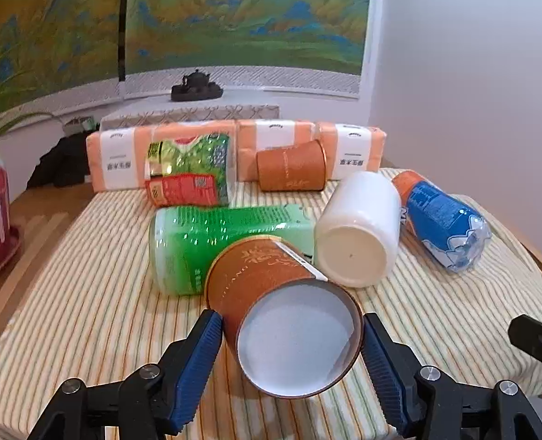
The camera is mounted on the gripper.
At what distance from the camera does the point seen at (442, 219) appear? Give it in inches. 9.4
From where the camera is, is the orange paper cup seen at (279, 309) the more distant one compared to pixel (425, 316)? no
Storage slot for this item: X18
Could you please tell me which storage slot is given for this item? The storage slot given is X18.
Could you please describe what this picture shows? A black gripper is holding a brown, white-ended cylindrical object above a striped surface, with several other colourful cup-like or can-like objects behind it.
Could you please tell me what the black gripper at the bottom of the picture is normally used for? Grasping and holding objects
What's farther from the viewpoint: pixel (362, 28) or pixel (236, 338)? pixel (362, 28)
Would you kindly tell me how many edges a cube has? Twelve edges
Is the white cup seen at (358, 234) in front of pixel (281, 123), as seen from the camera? yes
